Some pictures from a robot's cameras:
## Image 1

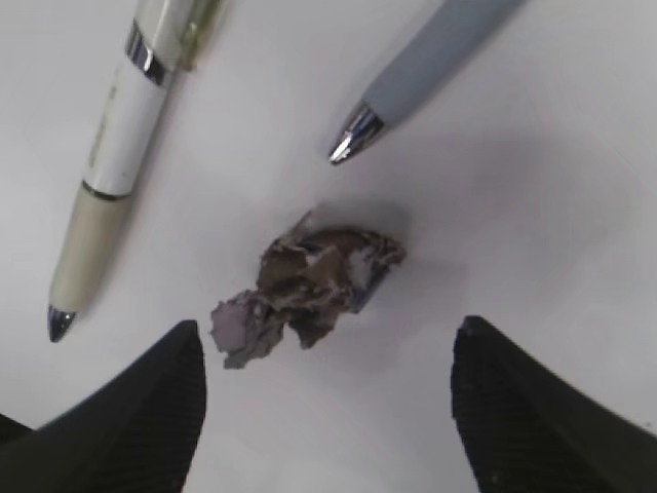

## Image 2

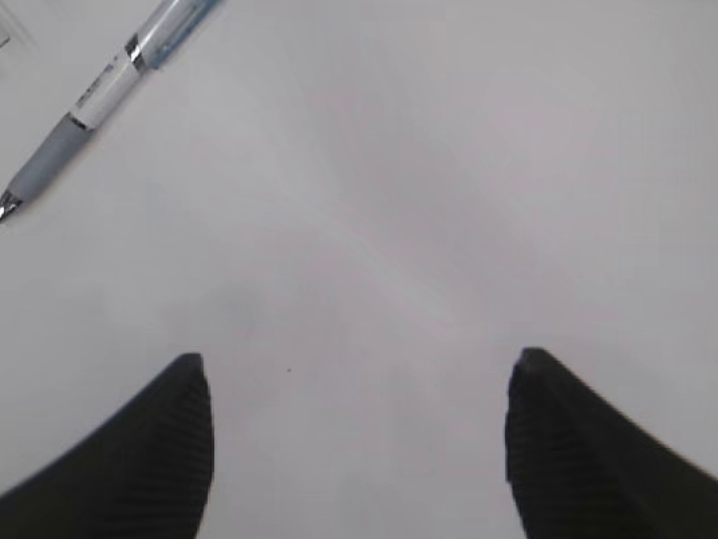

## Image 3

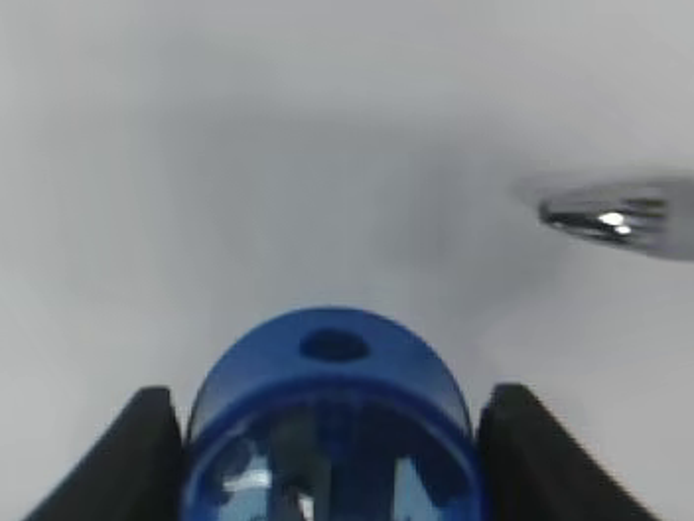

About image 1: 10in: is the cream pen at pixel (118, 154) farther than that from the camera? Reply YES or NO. NO
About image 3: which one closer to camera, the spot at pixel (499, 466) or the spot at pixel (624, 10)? the spot at pixel (499, 466)
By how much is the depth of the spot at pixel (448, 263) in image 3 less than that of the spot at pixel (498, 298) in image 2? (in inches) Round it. 6in
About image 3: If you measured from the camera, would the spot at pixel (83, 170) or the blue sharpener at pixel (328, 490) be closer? the blue sharpener at pixel (328, 490)
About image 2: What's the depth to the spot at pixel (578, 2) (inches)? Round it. 10in
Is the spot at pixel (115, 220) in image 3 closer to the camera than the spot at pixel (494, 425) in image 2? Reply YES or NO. YES
